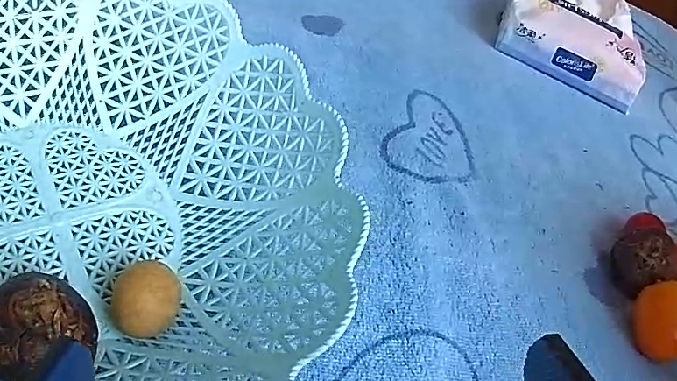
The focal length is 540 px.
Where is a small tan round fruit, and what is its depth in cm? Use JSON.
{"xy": [146, 299], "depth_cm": 17.4}
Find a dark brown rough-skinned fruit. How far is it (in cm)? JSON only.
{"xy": [35, 323], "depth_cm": 14.6}
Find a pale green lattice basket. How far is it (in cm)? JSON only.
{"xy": [153, 74], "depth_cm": 23.9}
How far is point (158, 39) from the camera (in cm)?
23.7
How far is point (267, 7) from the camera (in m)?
0.368
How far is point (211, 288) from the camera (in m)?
0.201
